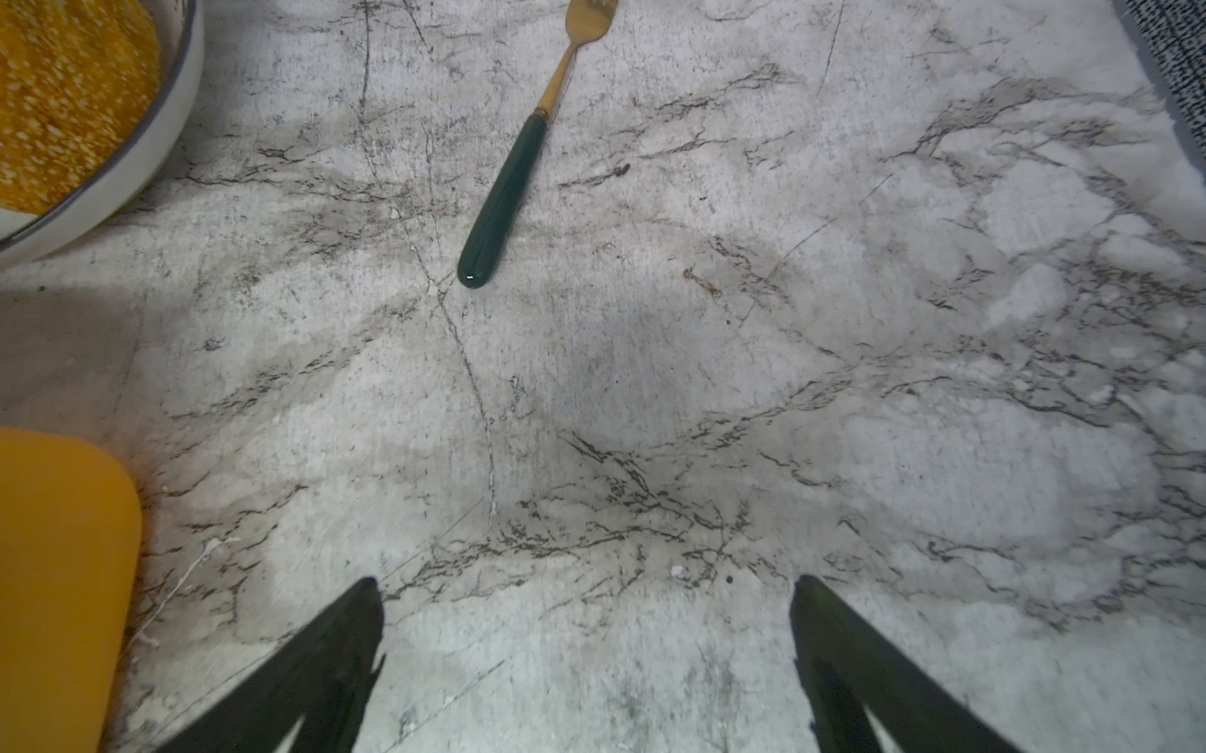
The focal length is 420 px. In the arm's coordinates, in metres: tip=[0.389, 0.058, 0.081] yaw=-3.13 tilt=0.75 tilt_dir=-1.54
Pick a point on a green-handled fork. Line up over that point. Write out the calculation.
Green-handled fork: pixel (509, 182)
Where the gripper would land: (593, 563)
Error right in the image ≈ -0.038 m
Error up in the image ≈ 0.150 m
Image right, in the arm's axes = (cos(yaw), sin(yaw)) = (cos(-3.13), sin(-3.13)) = (-1.000, -0.012)
Image up, in the arm's axes = (-sin(yaw), cos(yaw)) = (0.012, -1.000)
Move = error right × image right + error up × image up = -0.038 × (-1.000, -0.012) + 0.150 × (0.012, -1.000) = (0.040, -0.150) m
New position = tip + move = (0.389, 0.058) + (0.040, -0.150) = (0.429, -0.092) m
Length of the move = √(0.040² + (-0.150)²) = 0.155 m
Lined up before moving (within 0.02 m)? 0.155 ≥ 0.02, so no
